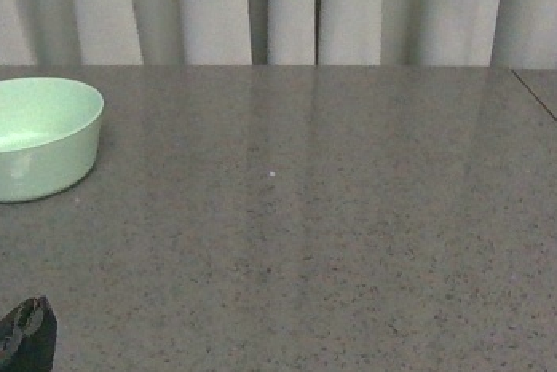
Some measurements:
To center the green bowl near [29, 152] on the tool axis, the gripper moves 13.8 cm left and 11.6 cm down.
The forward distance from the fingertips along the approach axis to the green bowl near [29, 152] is 26.3 cm.
